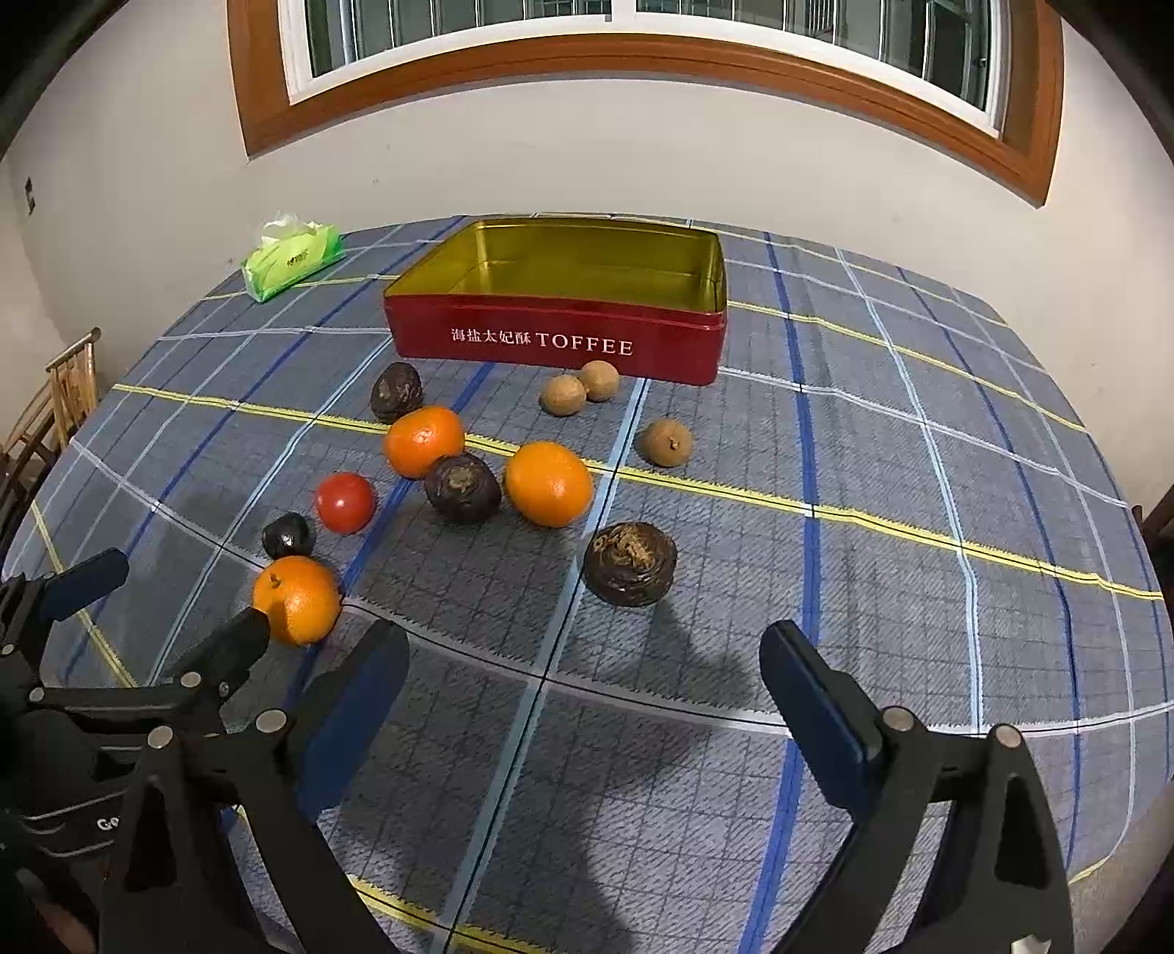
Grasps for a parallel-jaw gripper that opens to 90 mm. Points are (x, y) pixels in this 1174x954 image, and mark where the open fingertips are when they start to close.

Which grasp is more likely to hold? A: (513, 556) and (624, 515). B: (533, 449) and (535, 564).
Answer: B

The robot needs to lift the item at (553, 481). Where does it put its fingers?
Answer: [[487, 508], [612, 492]]

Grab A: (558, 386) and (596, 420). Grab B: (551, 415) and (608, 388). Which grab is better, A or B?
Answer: A

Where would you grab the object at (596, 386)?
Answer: [[536, 382], [650, 412]]

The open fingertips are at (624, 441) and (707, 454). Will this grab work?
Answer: Yes

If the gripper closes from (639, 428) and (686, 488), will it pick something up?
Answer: Yes

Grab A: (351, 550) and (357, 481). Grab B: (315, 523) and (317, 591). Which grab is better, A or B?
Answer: A

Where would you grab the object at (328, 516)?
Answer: [[360, 469], [370, 558]]

